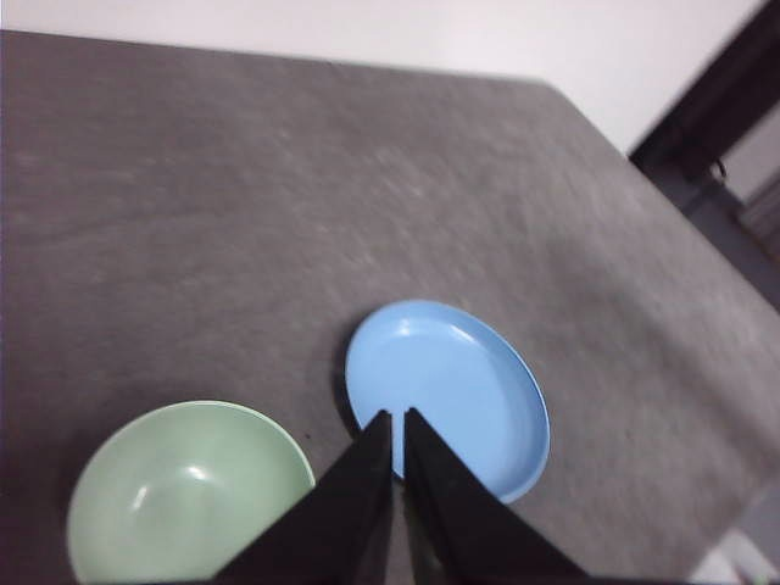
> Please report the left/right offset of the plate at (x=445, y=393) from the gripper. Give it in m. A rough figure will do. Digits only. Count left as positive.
-0.04
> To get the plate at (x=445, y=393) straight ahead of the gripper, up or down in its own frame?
down
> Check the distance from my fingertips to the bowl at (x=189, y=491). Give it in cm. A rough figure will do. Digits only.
31
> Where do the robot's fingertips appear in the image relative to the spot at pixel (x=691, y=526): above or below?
above
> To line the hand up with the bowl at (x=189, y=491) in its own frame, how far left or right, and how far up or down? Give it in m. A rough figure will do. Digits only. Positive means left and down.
(0.14, 0.19)
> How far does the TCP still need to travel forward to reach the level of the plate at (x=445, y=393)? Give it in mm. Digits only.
344
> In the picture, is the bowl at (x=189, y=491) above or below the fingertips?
below
